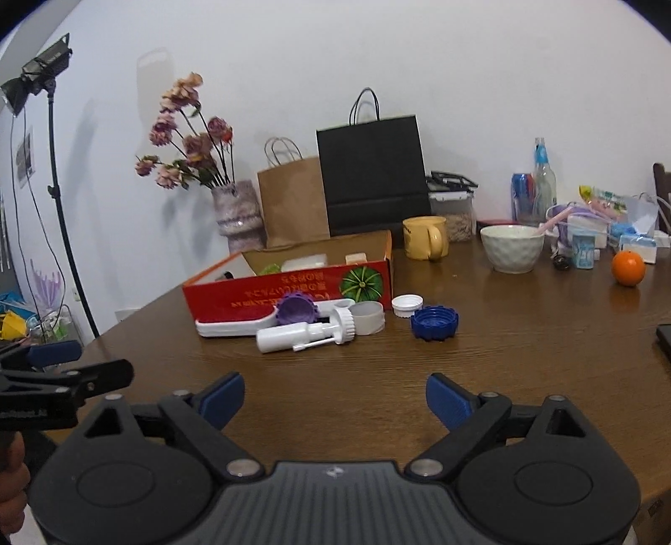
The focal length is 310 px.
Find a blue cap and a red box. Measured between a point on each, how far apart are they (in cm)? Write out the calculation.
Blue cap: at (436, 322), depth ~ 33.6 cm
Red box: at (215, 297), depth ~ 46.0 cm
Offset in the image plane ~ 30.1 cm
Depth offset = 46.0 - 33.6 = 12.4 cm
Total distance = sqrt(offset in the image plane**2 + depth offset**2) = sqrt(30.1**2 + 12.4**2) = 32.6 cm
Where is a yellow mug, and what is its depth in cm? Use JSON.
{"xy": [425, 233], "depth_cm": 60.4}
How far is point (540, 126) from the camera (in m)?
0.631
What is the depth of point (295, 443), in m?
0.227
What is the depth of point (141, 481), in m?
0.044
